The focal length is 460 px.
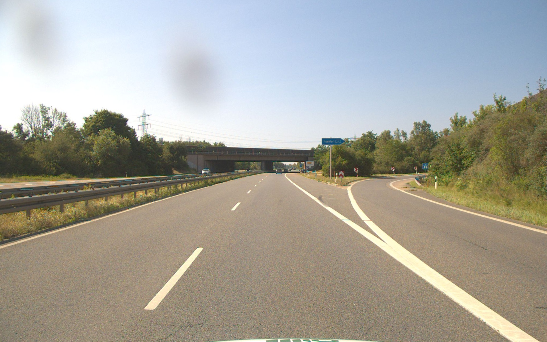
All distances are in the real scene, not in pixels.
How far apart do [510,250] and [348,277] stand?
4.34m

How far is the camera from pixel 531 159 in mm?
21742

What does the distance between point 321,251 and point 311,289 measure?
2.79 m

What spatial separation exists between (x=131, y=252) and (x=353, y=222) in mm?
7044

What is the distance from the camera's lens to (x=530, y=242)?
1009 cm

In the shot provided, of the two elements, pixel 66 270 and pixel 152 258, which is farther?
pixel 152 258

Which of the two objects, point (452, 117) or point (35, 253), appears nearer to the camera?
point (35, 253)

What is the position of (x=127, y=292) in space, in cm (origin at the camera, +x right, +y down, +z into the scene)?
(-186, 147, 569)

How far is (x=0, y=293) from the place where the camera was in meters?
5.52

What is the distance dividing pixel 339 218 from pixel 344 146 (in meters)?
64.9

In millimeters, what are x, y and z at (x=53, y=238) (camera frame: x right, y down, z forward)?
(-4803, 1432, 9837)

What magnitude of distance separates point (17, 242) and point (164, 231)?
10.2 feet

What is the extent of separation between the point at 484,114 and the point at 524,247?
32833 millimetres

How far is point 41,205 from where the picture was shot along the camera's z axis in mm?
12259

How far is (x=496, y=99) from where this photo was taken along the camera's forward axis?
122 ft

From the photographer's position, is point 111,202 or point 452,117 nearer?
point 111,202

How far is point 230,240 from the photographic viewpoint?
988 centimetres

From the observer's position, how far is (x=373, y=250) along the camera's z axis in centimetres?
887

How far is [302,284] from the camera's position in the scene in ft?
20.6

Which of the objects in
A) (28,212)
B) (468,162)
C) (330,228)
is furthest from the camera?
(468,162)

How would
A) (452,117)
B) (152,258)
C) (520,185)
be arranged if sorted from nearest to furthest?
(152,258) → (520,185) → (452,117)

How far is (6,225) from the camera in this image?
1063 centimetres

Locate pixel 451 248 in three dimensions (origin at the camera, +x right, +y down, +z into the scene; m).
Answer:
(3.48, 1.53, 9.25)
